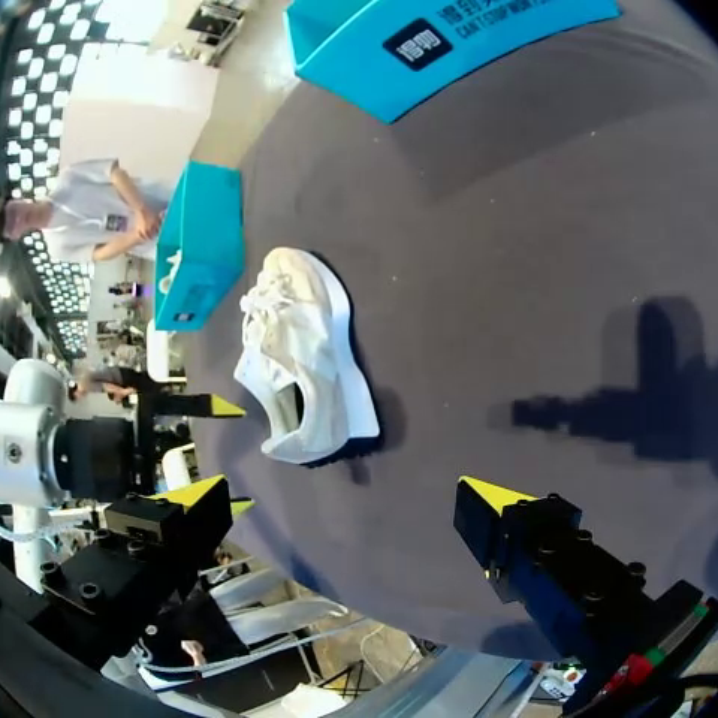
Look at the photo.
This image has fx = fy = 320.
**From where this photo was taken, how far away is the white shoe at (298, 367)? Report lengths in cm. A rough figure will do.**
31 centimetres.

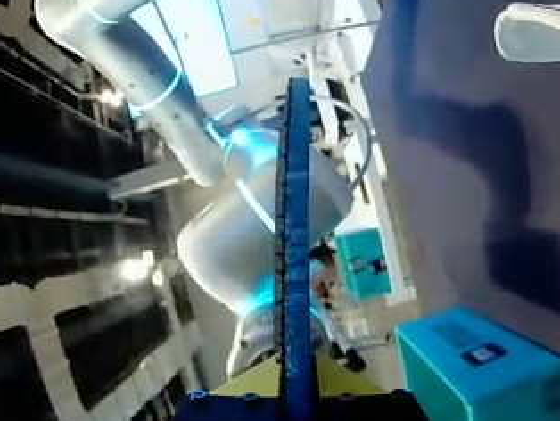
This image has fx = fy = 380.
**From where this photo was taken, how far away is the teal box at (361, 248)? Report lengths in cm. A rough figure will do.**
160 centimetres.

